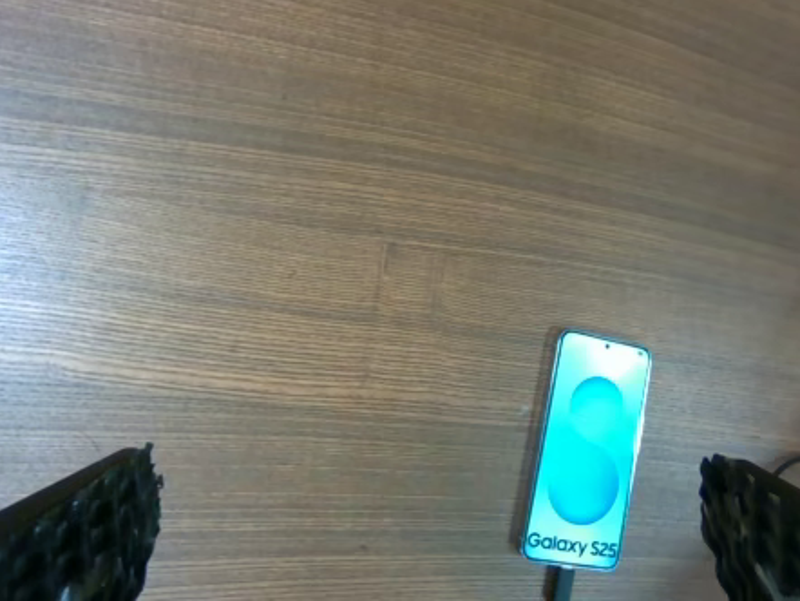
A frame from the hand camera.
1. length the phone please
147 mm
